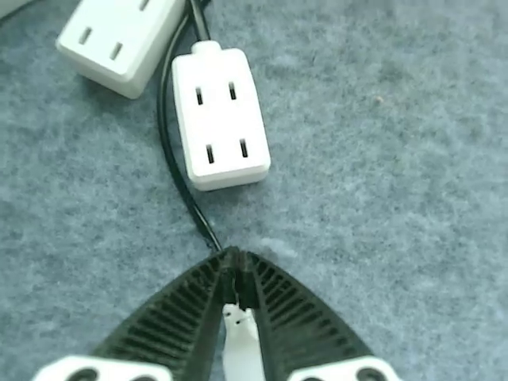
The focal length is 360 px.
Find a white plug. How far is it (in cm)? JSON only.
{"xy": [226, 154], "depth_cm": 12.5}
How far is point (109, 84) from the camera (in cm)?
13.7
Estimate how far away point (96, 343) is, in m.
0.13
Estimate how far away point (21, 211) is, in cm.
13.7
